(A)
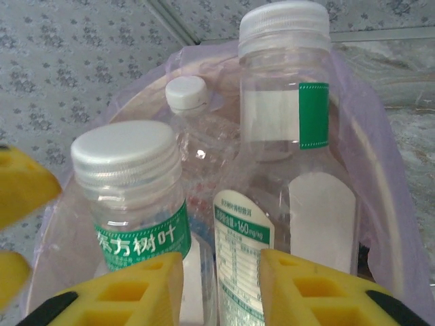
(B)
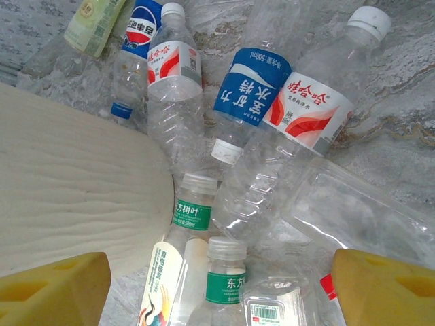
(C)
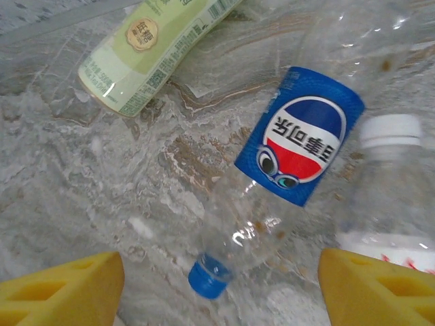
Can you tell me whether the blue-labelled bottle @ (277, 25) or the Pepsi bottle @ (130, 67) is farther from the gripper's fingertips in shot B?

Pepsi bottle

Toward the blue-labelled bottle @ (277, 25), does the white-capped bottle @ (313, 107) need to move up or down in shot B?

up

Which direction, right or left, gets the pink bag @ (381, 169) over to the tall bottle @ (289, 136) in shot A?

left

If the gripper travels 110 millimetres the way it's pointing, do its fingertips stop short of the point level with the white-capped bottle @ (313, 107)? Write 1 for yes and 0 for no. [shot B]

1

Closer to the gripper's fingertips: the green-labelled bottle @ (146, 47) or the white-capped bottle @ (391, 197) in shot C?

white-capped bottle

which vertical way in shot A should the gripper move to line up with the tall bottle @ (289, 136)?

up

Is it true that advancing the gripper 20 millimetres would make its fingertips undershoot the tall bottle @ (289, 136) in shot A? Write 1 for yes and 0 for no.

1

